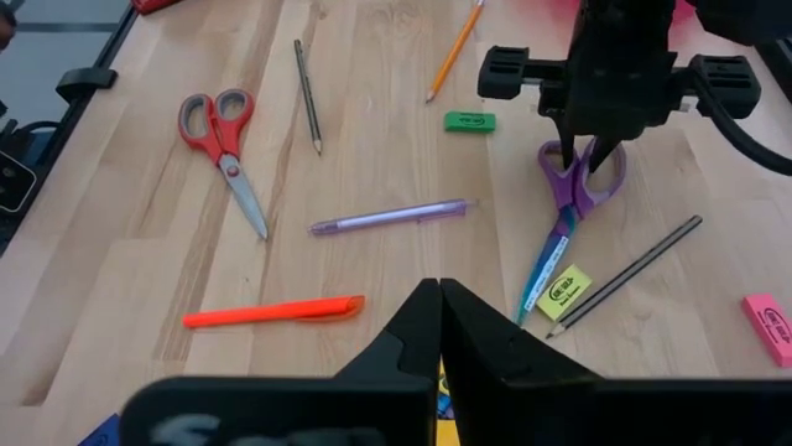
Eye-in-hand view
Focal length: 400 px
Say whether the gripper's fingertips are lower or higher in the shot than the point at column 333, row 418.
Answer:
higher
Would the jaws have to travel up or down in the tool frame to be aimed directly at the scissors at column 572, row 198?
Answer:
down
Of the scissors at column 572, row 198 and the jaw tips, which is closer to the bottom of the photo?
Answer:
the jaw tips
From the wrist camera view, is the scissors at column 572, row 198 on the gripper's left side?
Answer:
no
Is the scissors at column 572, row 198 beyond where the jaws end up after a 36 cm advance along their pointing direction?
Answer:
no
